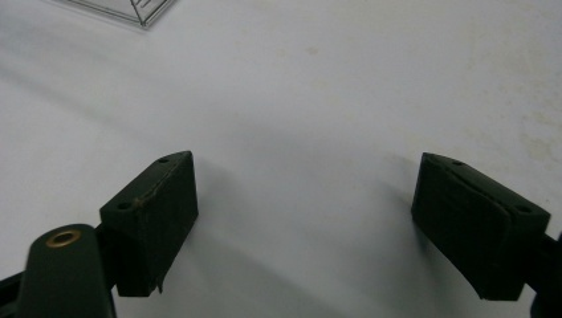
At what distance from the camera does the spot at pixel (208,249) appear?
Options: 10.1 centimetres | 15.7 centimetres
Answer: 10.1 centimetres
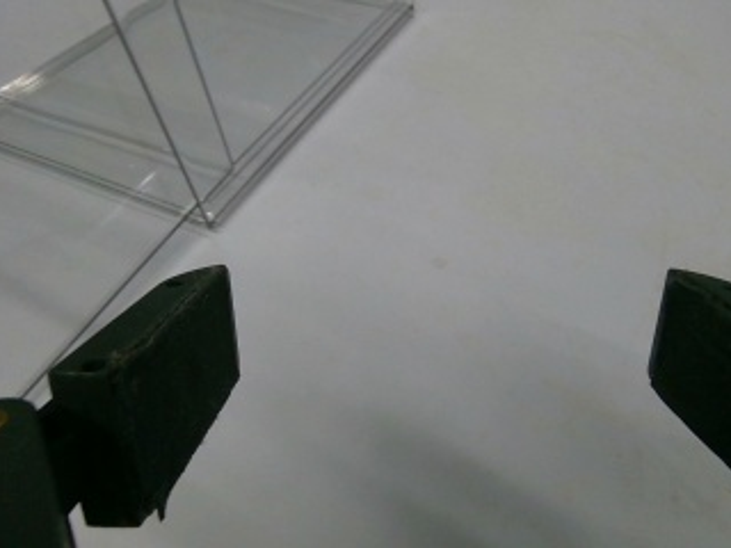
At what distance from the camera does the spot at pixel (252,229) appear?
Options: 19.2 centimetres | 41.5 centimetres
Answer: 19.2 centimetres
